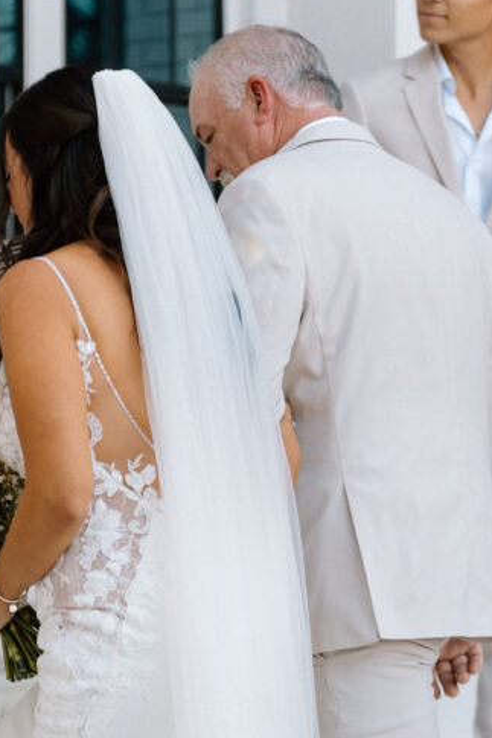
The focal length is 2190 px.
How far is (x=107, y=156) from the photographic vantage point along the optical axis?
106 inches

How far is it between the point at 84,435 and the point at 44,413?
0.06 meters

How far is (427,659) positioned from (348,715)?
15cm

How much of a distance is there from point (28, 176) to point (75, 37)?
4587 mm

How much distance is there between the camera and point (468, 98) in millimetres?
4291

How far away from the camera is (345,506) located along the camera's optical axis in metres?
2.97

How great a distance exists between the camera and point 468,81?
4289 millimetres

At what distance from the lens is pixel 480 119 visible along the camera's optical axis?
4.29m

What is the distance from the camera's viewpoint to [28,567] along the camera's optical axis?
274cm

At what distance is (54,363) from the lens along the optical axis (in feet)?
8.65

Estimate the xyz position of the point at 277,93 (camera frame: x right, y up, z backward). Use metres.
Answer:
(0.04, 0.38, -3.08)

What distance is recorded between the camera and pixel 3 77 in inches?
276

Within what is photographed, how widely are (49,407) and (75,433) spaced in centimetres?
4

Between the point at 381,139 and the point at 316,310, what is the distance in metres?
1.34

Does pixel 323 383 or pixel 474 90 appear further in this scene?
pixel 474 90

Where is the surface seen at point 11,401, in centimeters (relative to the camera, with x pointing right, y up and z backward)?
(-29, -4, -270)

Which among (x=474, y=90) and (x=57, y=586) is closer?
(x=57, y=586)

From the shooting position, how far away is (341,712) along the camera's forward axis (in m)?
2.94

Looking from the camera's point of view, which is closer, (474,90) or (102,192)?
(102,192)

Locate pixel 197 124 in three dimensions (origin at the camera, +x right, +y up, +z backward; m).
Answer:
(-0.07, 0.35, -3.17)

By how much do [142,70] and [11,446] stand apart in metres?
4.76
